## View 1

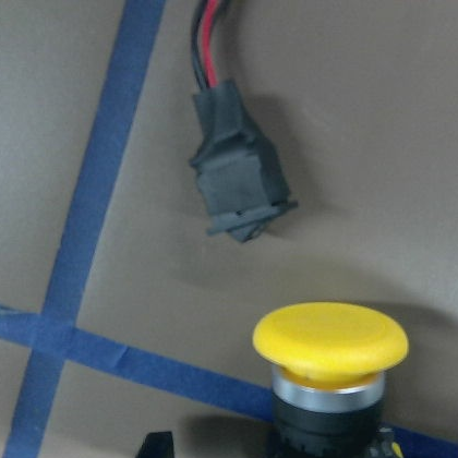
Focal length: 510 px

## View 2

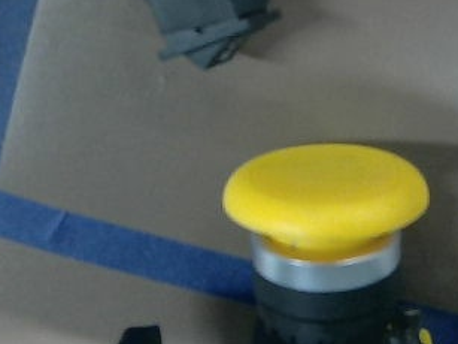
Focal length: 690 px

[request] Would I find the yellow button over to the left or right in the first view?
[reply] Right
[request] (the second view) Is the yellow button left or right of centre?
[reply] Right
